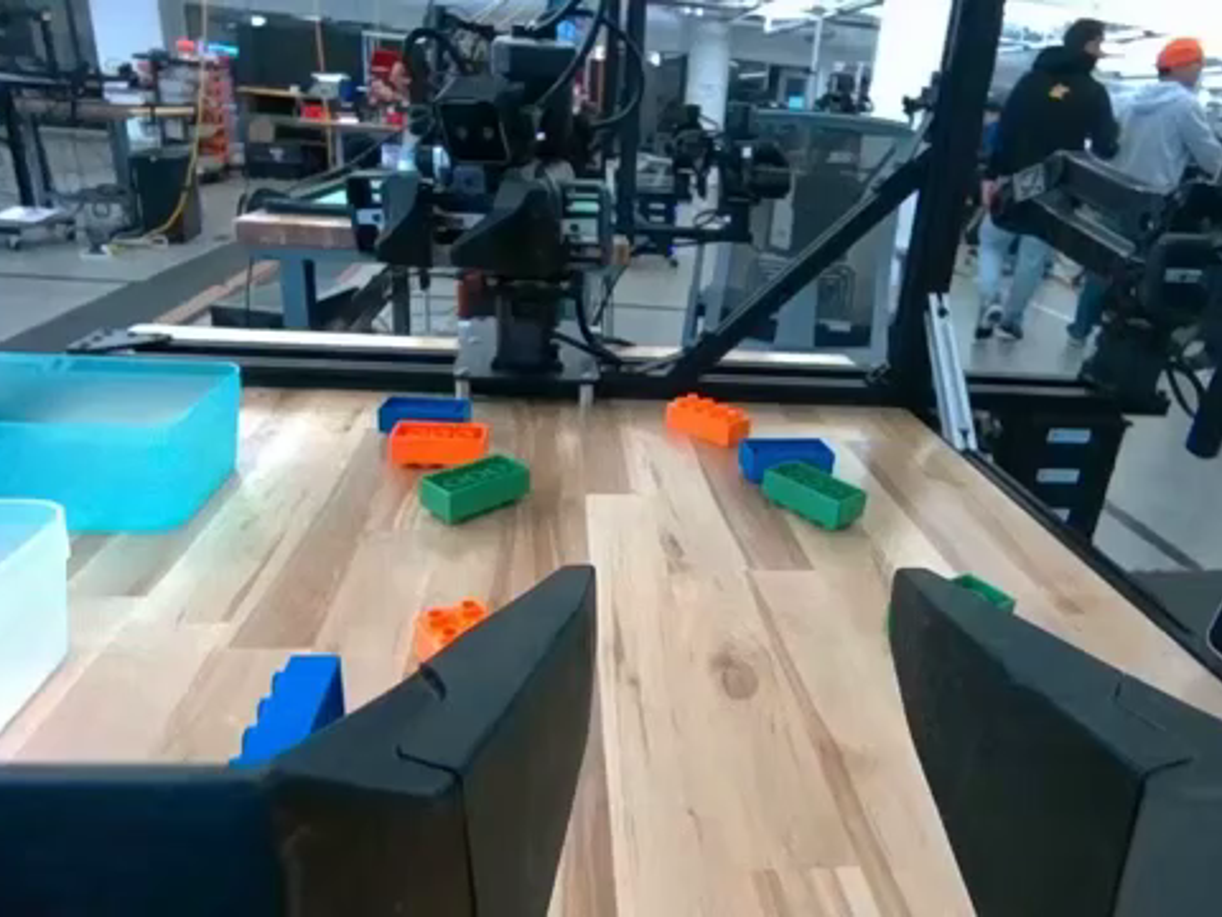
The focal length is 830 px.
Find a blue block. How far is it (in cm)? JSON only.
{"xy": [765, 454], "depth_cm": 59.7}
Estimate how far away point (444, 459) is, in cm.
57.8
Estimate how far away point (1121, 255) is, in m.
0.772
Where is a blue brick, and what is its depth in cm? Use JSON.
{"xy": [408, 406], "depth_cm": 64.2}
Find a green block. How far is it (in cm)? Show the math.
Position in the image: (821, 497)
Endpoints: (768, 473), (858, 516)
Apparent span = √((858 − 768)² + (516 − 473)²) = 100 px
Real span ≈ 6.8 cm
Distance = focal length × real span / apparent span = 830 × 6.8 / 100 = 56.4 cm
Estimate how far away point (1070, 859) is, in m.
0.069
